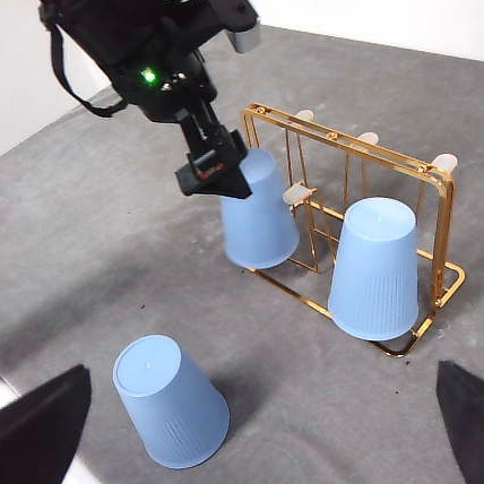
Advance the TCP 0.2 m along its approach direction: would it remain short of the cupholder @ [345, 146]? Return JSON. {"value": true}
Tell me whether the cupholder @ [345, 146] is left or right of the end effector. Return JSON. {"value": "right"}
